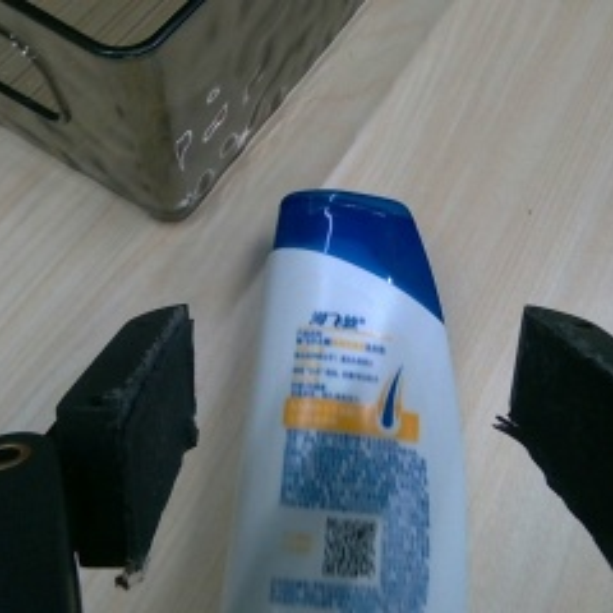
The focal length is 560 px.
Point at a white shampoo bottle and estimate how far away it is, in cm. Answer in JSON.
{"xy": [353, 432], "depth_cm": 13.8}
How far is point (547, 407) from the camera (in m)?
0.090
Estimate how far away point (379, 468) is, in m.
0.136
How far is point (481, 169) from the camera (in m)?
0.212
